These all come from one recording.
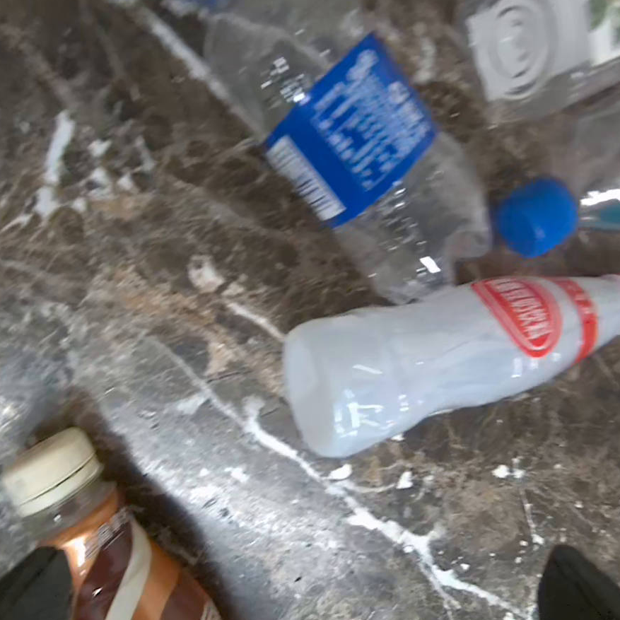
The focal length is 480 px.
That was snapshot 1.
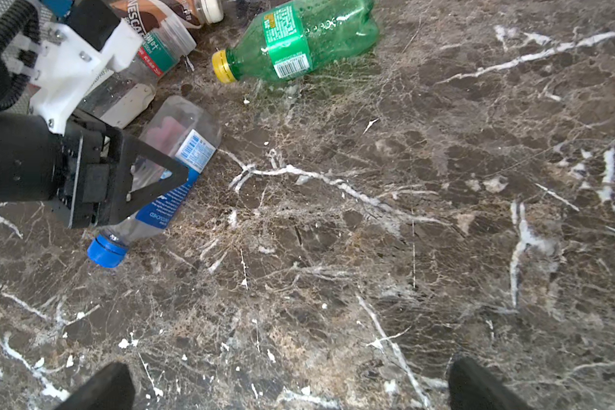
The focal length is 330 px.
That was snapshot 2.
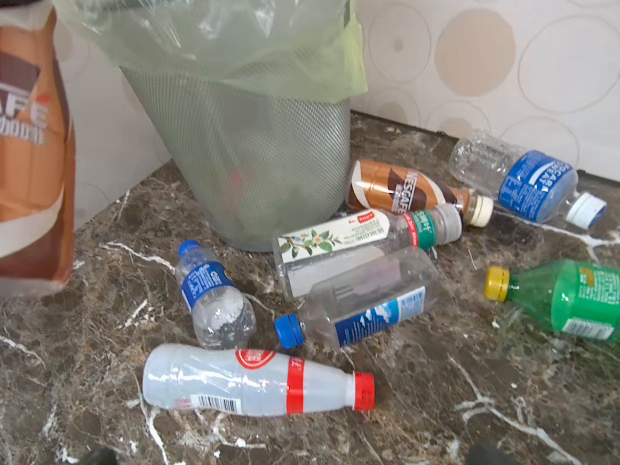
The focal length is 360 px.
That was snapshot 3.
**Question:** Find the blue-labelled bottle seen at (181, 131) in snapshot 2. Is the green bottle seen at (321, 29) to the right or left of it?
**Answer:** right

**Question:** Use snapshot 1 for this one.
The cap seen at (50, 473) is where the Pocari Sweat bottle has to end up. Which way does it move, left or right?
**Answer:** left

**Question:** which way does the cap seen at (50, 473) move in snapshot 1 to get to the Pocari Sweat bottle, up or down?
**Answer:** up

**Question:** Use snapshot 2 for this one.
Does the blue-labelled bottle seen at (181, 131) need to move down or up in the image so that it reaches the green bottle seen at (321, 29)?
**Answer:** up

